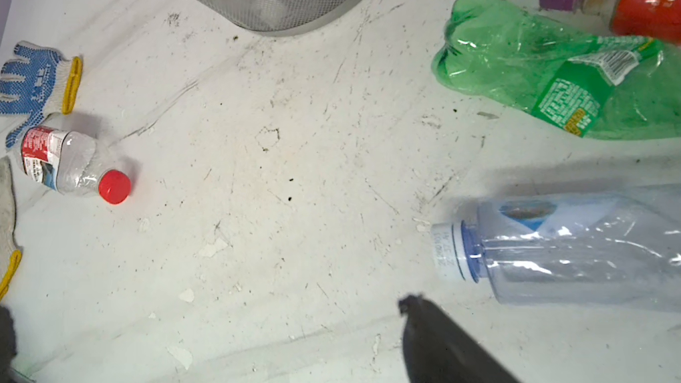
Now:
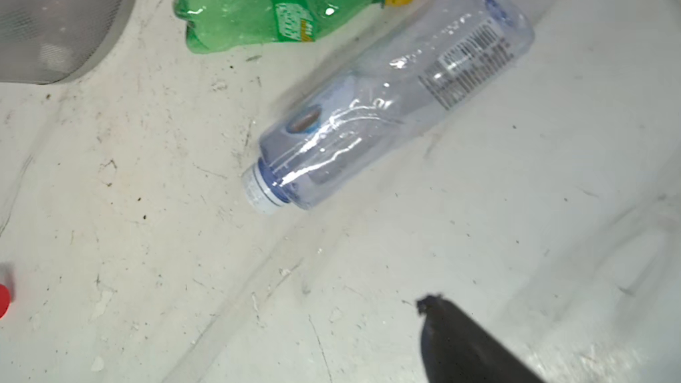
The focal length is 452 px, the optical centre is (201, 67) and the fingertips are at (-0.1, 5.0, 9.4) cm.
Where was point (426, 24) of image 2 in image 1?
out of view
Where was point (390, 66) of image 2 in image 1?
out of view
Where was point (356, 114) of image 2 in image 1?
[629, 250]
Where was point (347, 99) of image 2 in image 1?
[596, 218]
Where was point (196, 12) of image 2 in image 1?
[467, 44]
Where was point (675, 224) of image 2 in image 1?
out of view
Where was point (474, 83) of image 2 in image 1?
out of view
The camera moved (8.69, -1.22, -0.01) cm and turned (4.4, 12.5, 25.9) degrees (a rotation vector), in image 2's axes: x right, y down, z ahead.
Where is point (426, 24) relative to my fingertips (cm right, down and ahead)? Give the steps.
Match in image 1: out of view, so can't triangulate
Depth by eye ≈ 24.4 cm
Right of the camera = (x − centre x) × depth ÷ focal length = (426 − 201) × 24.4 ÷ 452 = 12.1 cm
Down from the camera = (y − centre y) × depth ÷ focal length = (24 − 67) × 24.4 ÷ 452 = -2.3 cm
Offset = (right, down, depth) − fingertips = (12.1, -2.3, 24.4) − (-0.1, 5.0, 9.4) = (12.2, -7.3, 15.0) cm
Between the fingers? no
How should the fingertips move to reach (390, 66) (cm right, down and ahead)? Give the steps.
Match in image 1: out of view, so can't triangulate
Depth by eye ≈ 24.8 cm
Right of the camera = (x − centre x) × depth ÷ focal length = (390 − 201) × 24.8 ÷ 452 = 10.4 cm
Down from the camera = (y − centre y) × depth ÷ focal length = (66 − 67) × 24.8 ÷ 452 = -0.1 cm
Offset = (right, down, depth) − fingertips = (10.4, -0.1, 24.8) − (-0.1, 5.0, 9.4) = (10.5, -5.1, 15.4) cm
Between the fingers? no
